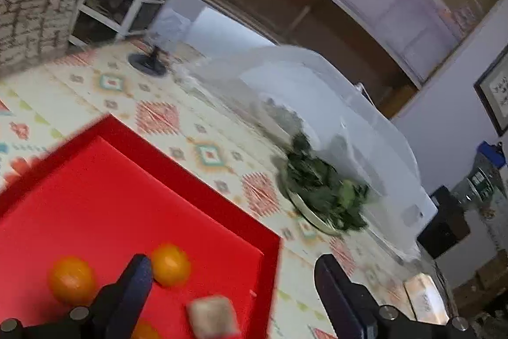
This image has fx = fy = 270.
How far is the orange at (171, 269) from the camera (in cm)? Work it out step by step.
Actual size: about 3.4 cm
Edge pixels: (167, 243), (174, 286)
Apparent size = sqrt((174 - 167)^2 + (286 - 243)^2) = 44 px
Distance from the camera = focal length * actual size / apparent size = 270 * 3.4 / 44 = 20.9 cm
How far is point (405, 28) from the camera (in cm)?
105.0
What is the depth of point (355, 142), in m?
0.610
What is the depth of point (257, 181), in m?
0.407
